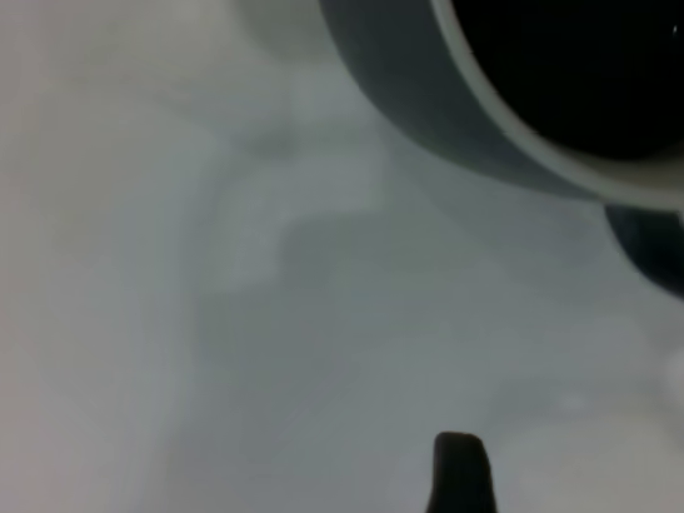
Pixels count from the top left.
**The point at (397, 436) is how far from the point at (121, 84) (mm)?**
approximately 129 mm

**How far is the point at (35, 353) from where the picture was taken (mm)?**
approximately 209 mm

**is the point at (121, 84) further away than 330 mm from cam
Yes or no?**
no

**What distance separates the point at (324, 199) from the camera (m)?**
approximately 0.209 m

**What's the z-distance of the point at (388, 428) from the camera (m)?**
approximately 0.234 m

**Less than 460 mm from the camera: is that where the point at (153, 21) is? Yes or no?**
yes

